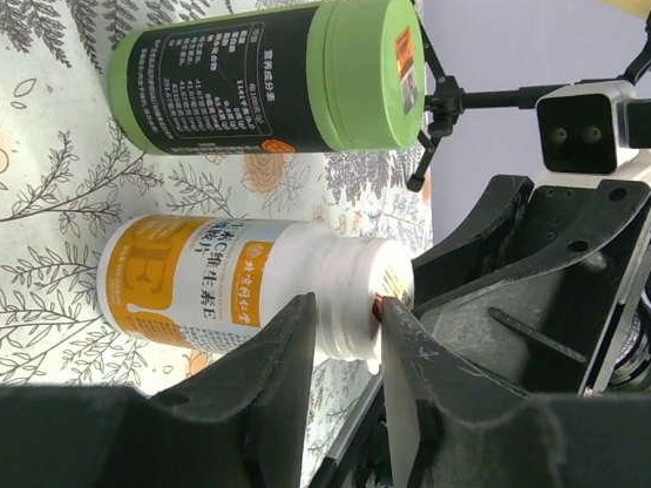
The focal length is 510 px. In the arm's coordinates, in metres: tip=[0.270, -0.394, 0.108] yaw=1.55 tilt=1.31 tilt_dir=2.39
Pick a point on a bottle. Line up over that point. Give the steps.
Bottle: at (296, 79)
Going straight down, the gripper lands at: (344, 307)
Gap right in the image ≈ 0.003 m
Gap up in the image ≈ 0.068 m
Image right, in the arm's axes = (cos(yaw), sin(yaw)) = (cos(1.55), sin(1.55)) = (0.021, 1.000)
Image up, in the arm's axes = (-sin(yaw), cos(yaw)) = (-1.000, 0.021)
Move = gap right × image right + gap up × image up = 0.003 × (0.021, 1.000) + 0.068 × (-1.000, 0.021) = (-0.068, 0.004) m
Goal = tip + move = (0.270, -0.394) + (-0.068, 0.004) = (0.202, -0.390) m
Length of the move = √((-0.068)² + 0.004²) = 0.068 m
Lined up already (within 0.02 m)? 0.068 ≥ 0.02, so no
